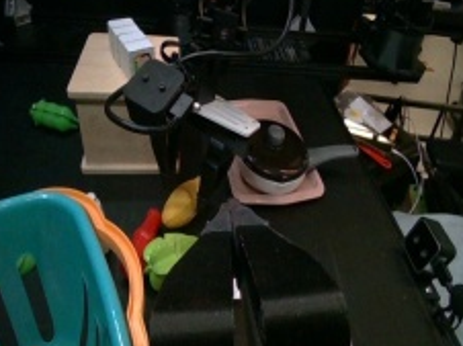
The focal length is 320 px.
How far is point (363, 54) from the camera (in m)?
0.803
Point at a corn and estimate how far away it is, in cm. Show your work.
Position in the image: (181, 207)
Endpoints: (167, 200), (198, 204)
Span in the image = √((198 - 167)² + (204 - 200)²) = 31 px
Actual span ≈ 4.0 cm
Depth = focal length · actual span / span in the image = 320 · 4.0 / 31 = 41.3 cm
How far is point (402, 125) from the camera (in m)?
1.024
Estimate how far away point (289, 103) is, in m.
0.649
